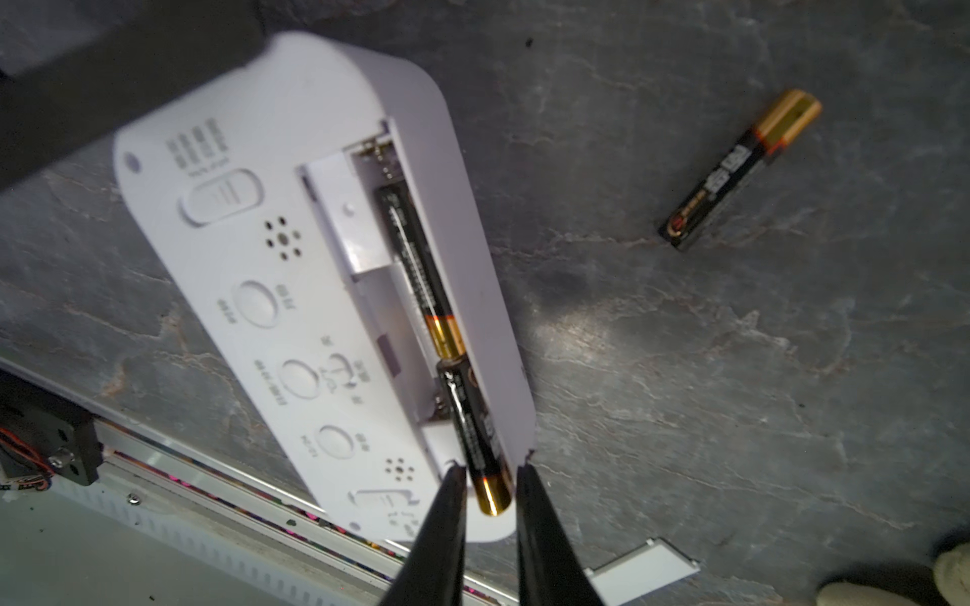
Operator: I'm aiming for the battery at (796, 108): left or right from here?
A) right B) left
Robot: A
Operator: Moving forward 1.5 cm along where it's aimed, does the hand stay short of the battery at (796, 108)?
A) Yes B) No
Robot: A
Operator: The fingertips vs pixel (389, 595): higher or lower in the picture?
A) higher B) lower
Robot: A
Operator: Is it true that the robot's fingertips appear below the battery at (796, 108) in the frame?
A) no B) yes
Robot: B
